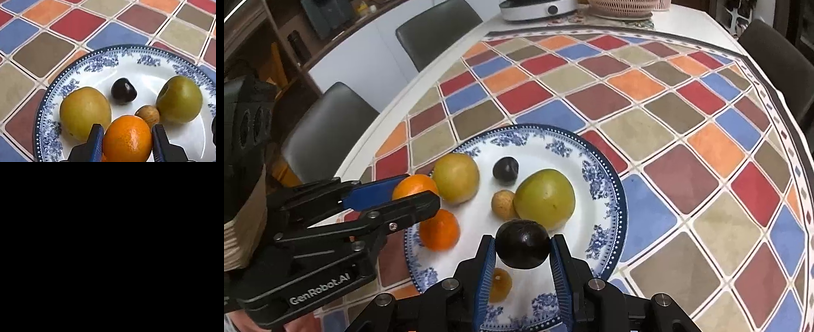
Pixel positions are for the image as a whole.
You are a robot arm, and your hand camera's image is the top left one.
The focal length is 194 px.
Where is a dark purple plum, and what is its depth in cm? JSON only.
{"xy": [123, 91], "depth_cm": 20.0}
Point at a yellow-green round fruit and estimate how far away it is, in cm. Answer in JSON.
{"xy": [84, 109], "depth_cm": 15.7}
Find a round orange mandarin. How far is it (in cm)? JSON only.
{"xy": [128, 141], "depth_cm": 10.3}
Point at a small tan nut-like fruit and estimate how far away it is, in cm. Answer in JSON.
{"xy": [148, 114], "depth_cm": 17.9}
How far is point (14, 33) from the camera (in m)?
0.265
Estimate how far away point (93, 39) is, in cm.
27.0
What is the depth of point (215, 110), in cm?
21.0
